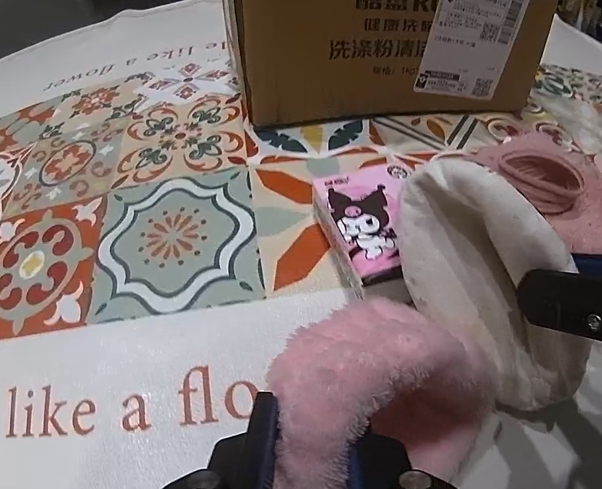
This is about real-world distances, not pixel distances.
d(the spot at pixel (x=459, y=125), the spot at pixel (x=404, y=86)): 5.5 cm.
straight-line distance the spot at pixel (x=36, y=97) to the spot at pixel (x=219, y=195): 31.5 cm.
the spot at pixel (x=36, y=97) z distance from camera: 36.6 cm.
